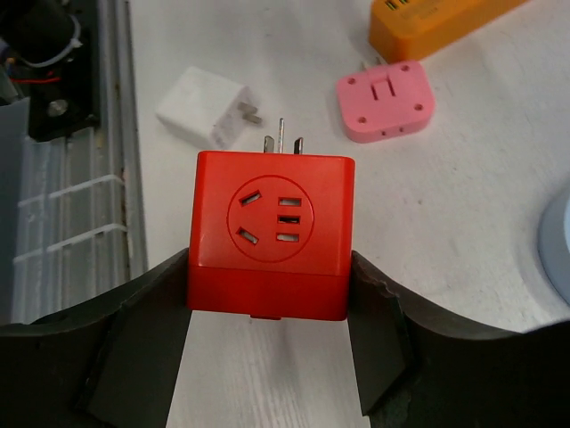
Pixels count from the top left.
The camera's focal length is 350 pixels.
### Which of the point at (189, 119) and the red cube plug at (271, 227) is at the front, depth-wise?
The red cube plug at (271, 227)

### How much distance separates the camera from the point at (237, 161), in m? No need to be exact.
~0.12 m

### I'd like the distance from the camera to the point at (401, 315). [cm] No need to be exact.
~8 cm

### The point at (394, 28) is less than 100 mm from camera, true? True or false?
False

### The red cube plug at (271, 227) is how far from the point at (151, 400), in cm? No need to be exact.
~6 cm

